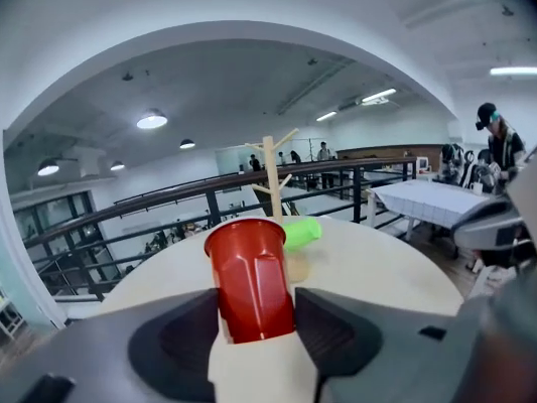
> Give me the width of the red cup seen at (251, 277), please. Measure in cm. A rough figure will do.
Approximately 5 cm.
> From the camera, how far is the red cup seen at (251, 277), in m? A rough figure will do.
Roughly 0.09 m from the viewpoint.
